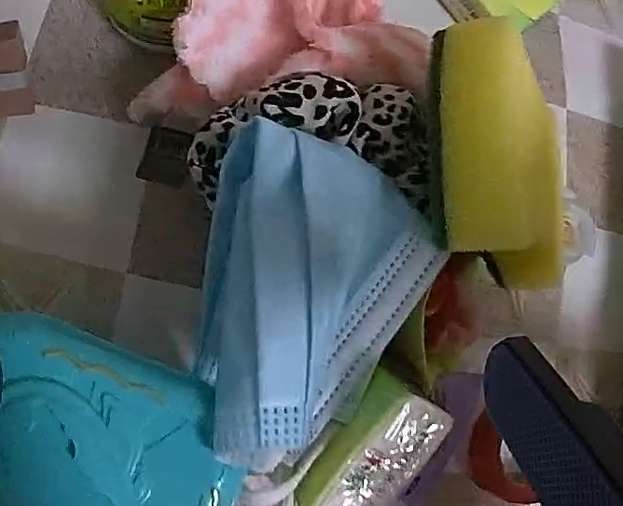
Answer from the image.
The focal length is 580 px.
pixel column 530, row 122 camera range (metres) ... 0.165
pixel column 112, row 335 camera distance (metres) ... 0.215
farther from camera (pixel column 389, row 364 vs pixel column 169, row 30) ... pixel column 169, row 30
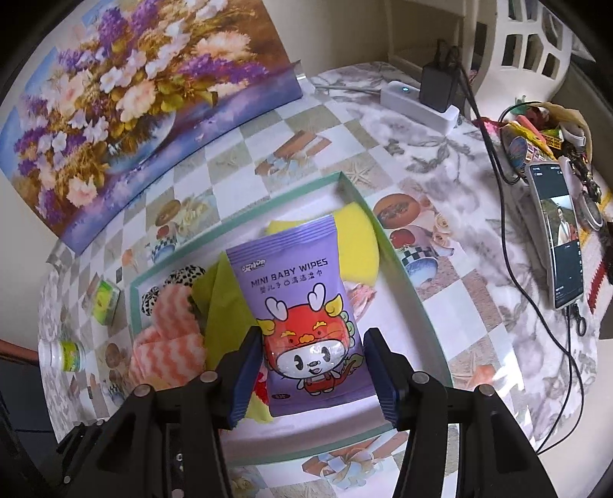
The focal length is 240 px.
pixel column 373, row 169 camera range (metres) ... 0.249
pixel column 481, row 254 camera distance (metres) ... 0.195
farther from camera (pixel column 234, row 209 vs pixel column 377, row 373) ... pixel column 234, row 209
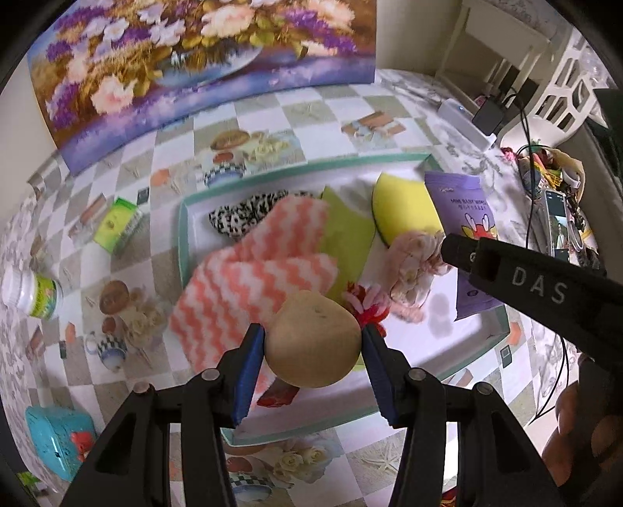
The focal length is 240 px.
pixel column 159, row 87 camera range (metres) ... 0.229
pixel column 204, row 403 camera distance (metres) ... 0.061
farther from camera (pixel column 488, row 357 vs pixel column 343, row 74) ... pixel column 343, row 74
